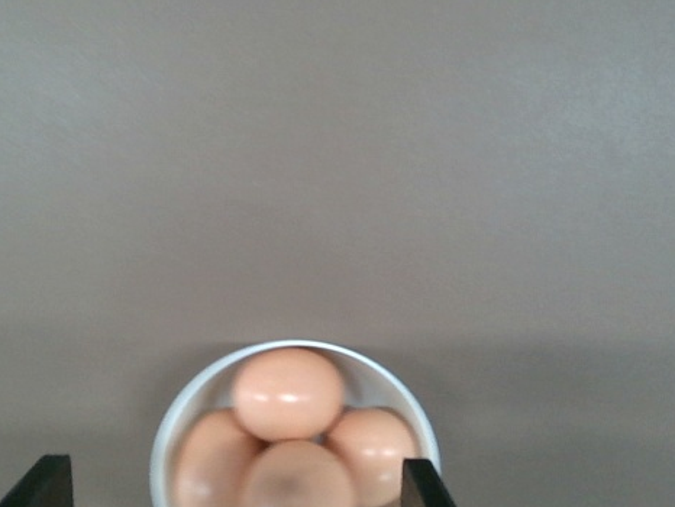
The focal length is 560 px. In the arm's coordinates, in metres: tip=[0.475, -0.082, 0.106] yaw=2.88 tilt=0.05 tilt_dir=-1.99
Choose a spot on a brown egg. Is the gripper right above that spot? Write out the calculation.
Brown egg: at (286, 387)
Spot straight below the gripper: (249, 401)
Gap right in the picture ~ 0.015 m
Gap up in the picture ~ 0.006 m
Picture right, in the arm's axes = (cos(yaw), sin(yaw)) = (cos(2.88), sin(2.88)) = (-0.966, 0.259)
Picture up, in the arm's axes = (-sin(yaw), cos(yaw)) = (-0.259, -0.966)
Move = gap right * picture right + gap up * picture up = 0.015 * (-0.966, 0.259) + 0.006 * (-0.259, -0.966) = (-0.016, -0.002) m
New position = tip + move = (0.475, -0.082) + (-0.016, -0.002) = (0.459, -0.084) m
Distance to move = sqrt((-0.016)**2 + (-0.002)**2) = 0.016 m
Lined up (within 0.02 m)? 0.016 < 0.02, so yes
